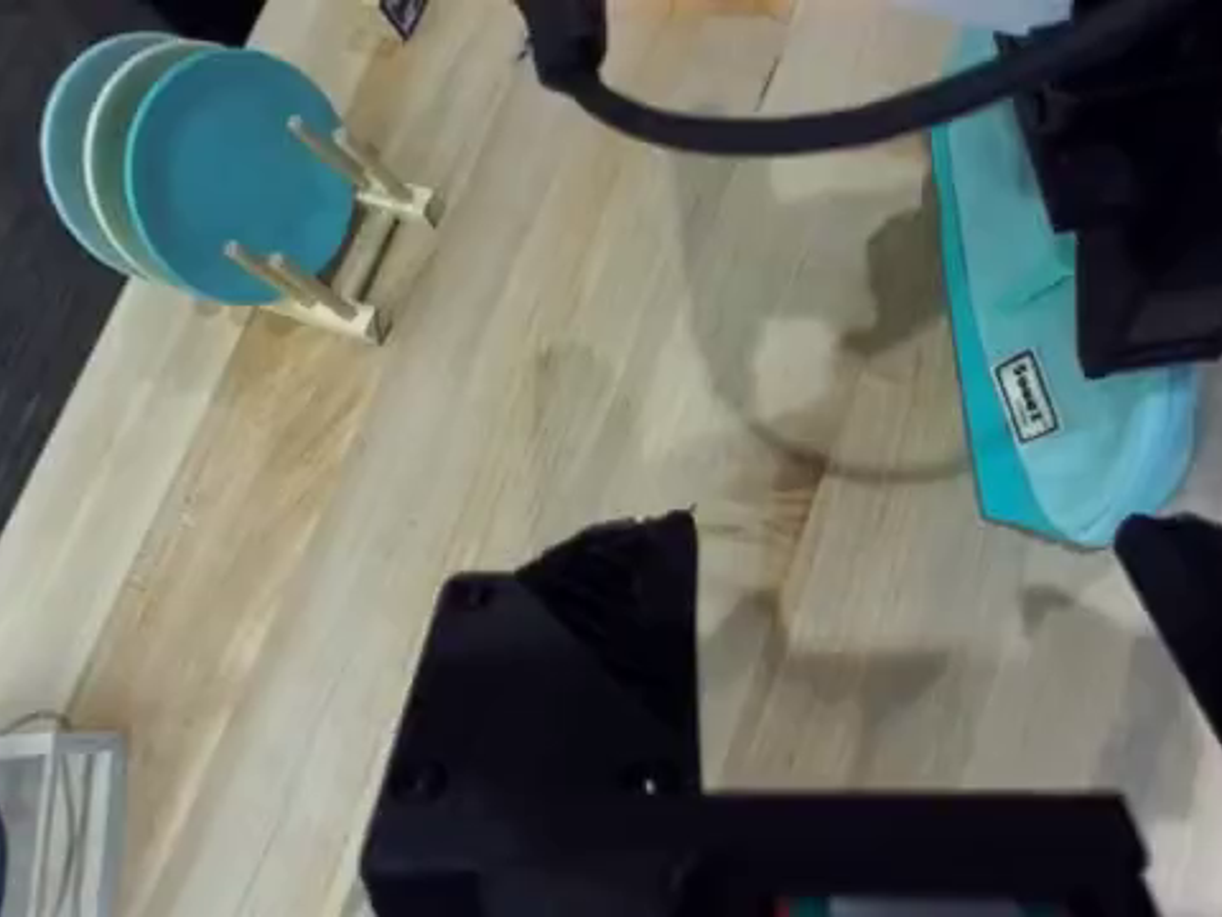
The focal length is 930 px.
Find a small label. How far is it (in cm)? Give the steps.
Pixel: (1022, 383)
Opposite edges: (1013, 358), (1039, 435)
Span in the image = sqrt((1039 - 1013)^2 + (435 - 358)^2) = 81 px
Real span: about 3.1 cm
Distance = focal length * real span / span in the image = 930 * 3.1 / 81 = 35.6 cm
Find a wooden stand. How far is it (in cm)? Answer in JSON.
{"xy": [314, 304], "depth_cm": 45.6}
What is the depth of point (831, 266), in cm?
42.9
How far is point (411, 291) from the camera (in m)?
0.48
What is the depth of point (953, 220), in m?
0.39
